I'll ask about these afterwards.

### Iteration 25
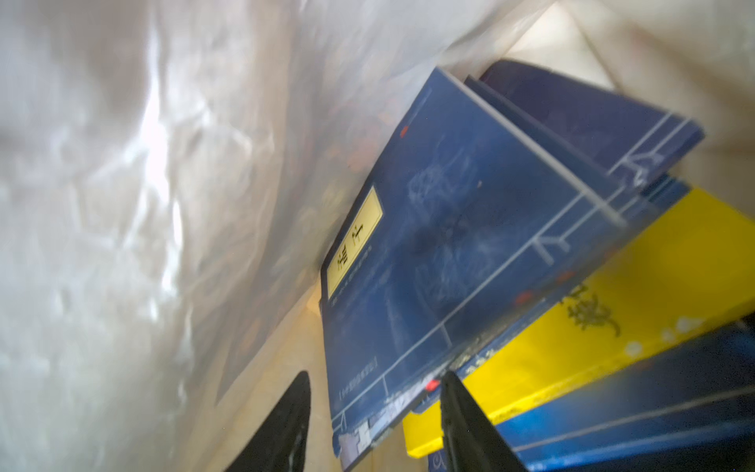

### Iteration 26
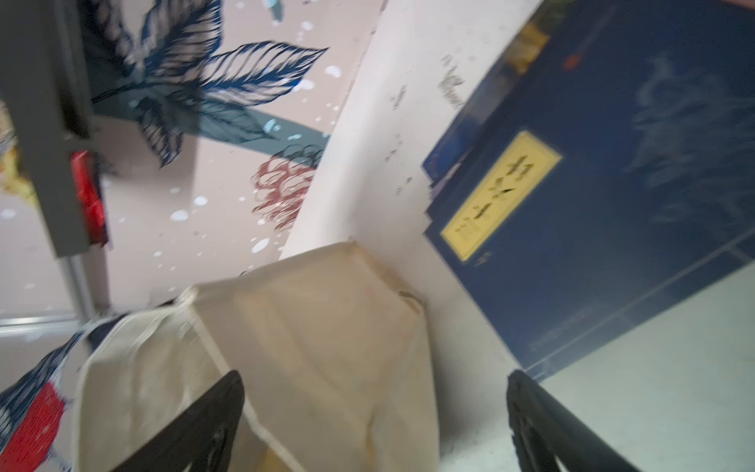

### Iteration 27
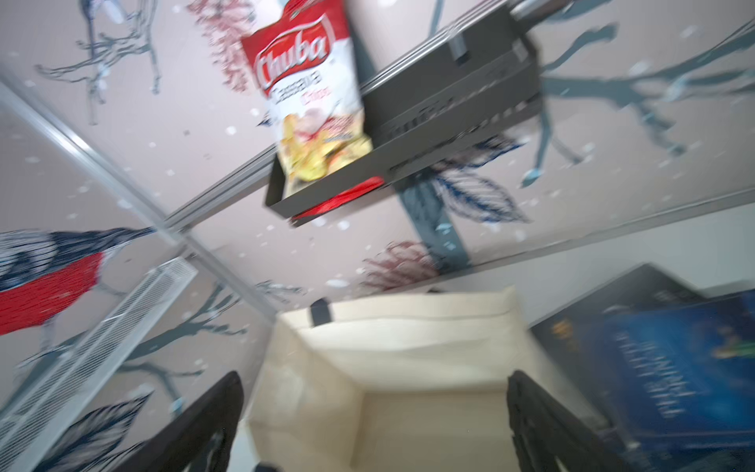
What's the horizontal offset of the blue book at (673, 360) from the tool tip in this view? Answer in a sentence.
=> The side offset from the fingertips to the blue book at (673, 360) works out to 13.7 inches right.
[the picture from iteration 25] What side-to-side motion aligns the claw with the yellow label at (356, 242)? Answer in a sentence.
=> With respect to the gripper tips, the lateral displacement of the yellow label at (356, 242) is 0.6 inches left.
